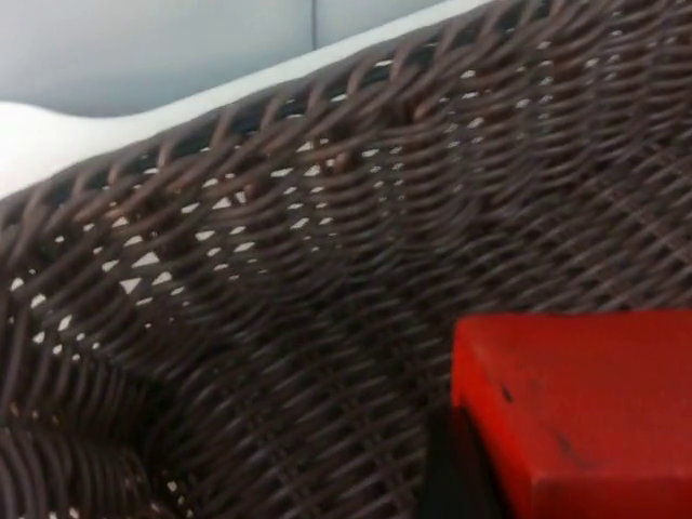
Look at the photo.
Comparing the surface at (105, 342) with the red cube at (579, 406), the object at greater depth is the surface at (105, 342).
The distance between the lens and the surface at (216, 386) is 0.181 metres.
The distance from the camera to the surface at (495, 260) is 0.200 metres.
The difference in camera distance, the surface at (639, 137) minus the surface at (98, 241), is 0.068 metres.
Looking through the camera, the surface at (165, 24) is about 0.237 metres away.
The distance between the lens and the surface at (464, 448) is 0.099 metres.
